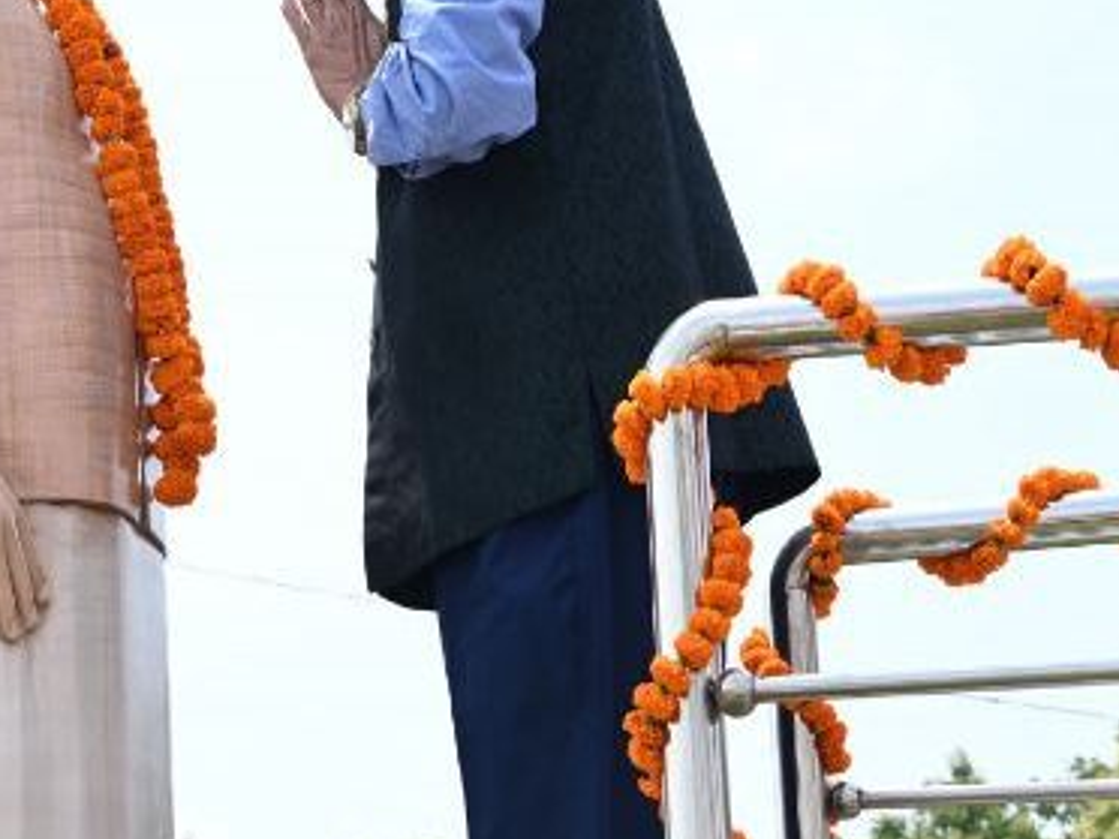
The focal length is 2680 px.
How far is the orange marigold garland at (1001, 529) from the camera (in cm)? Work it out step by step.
Edges: (942, 583), (1084, 470)
Physical span ≈ 18.7 cm
Apparent span = √((1084 − 942)² + (583 − 470)²) = 181 px
Depth = focal length × physical span / apparent span = 2680 × 18.7 / 181 = 276.9 cm
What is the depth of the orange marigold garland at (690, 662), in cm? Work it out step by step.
Edges: (742, 521), (635, 774)
Physical span ≈ 25.6 cm
Apparent span = √((742 − 635)² + (774 − 521)²) = 275 px
Depth = focal length × physical span / apparent span = 2680 × 25.6 / 275 = 249.5 cm
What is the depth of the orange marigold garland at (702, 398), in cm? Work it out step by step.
Edges: (623, 473), (787, 361)
Physical span ≈ 19.0 cm
Apparent span = √((787 − 623)² + (473 − 361)²) = 199 px
Depth = focal length × physical span / apparent span = 2680 × 19.0 / 199 = 255.9 cm
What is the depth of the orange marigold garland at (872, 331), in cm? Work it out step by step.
Edges: (787, 271), (947, 378)
Physical span ≈ 18.2 cm
Apparent span = √((947 − 787)² + (378 − 271)²) = 192 px
Depth = focal length × physical span / apparent span = 2680 × 18.2 / 192 = 254.0 cm
